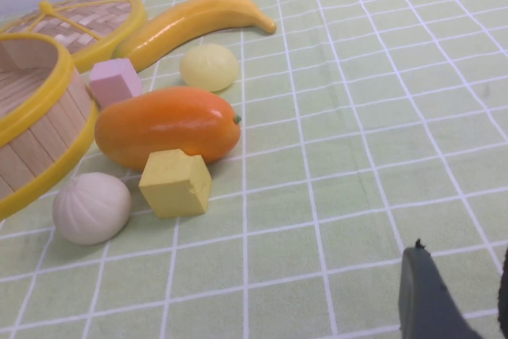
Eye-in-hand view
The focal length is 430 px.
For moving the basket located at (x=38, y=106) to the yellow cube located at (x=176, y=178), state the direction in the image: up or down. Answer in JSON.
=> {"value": "down"}
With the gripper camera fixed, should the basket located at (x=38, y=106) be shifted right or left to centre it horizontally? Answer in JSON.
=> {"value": "right"}
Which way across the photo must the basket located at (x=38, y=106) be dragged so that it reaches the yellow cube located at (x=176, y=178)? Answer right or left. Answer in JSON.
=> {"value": "right"}
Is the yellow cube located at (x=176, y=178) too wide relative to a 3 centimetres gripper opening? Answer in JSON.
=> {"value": true}
